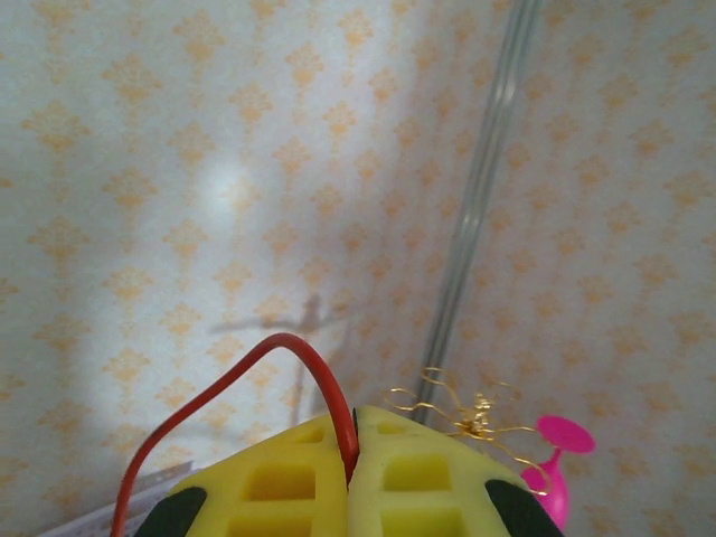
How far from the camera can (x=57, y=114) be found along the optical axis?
458mm

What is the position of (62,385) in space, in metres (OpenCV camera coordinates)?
(-0.372, 0.149, 0.559)

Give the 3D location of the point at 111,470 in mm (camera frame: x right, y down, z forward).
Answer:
(-355, 296, 641)

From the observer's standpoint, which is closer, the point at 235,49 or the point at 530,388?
the point at 235,49

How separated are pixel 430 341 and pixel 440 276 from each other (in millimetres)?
157

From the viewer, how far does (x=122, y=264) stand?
0.551 meters

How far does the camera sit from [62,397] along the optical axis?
56.4cm

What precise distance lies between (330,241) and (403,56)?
1.023 feet

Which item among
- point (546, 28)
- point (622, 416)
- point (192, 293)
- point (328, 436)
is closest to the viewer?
point (328, 436)

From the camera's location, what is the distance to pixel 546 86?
30.37 inches

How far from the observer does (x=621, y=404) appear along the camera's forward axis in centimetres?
71.1

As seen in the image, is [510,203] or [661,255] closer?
[661,255]

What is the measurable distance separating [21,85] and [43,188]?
0.339 feet

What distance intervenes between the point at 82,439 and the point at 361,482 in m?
0.683

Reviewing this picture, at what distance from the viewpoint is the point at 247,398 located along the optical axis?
2.455 ft

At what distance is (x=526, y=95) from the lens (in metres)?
0.803

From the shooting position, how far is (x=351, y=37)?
62.2 cm

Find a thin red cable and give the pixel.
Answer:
[307,351]
